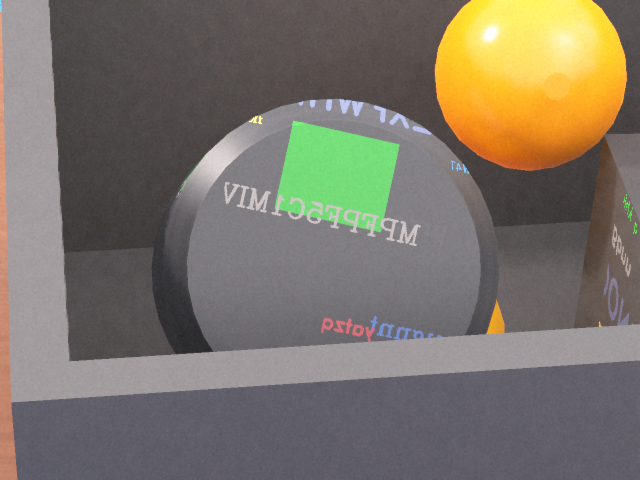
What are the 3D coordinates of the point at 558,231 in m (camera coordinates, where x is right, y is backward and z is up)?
(0.087, -0.844, 0.003)

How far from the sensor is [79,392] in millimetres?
502

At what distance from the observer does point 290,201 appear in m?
0.600

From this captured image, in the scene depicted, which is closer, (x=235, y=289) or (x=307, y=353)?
(x=307, y=353)

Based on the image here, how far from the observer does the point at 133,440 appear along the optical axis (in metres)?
0.509

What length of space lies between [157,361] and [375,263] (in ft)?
0.347

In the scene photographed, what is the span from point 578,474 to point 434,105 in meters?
0.299

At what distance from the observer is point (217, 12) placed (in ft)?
2.559

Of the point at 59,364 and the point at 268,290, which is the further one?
the point at 268,290

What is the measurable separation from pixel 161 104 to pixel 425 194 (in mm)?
214

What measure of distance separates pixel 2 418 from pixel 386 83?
0.175 m

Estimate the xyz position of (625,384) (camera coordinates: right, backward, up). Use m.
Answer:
(0.068, -0.517, -0.032)

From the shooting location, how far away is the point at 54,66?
78.4cm

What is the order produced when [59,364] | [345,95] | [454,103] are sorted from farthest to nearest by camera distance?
[345,95]
[454,103]
[59,364]

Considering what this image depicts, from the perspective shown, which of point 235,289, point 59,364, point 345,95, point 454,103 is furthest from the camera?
point 345,95

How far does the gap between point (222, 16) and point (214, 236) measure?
0.198 meters

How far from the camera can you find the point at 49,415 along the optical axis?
50.2cm

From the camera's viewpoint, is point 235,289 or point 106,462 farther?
point 235,289

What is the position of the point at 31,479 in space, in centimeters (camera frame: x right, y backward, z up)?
(-6.3, -51.2, -5.3)

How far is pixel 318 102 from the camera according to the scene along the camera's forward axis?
1.990 ft

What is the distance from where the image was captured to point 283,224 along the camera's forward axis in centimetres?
59.9

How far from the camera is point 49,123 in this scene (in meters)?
0.589

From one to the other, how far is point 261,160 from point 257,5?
0.190m
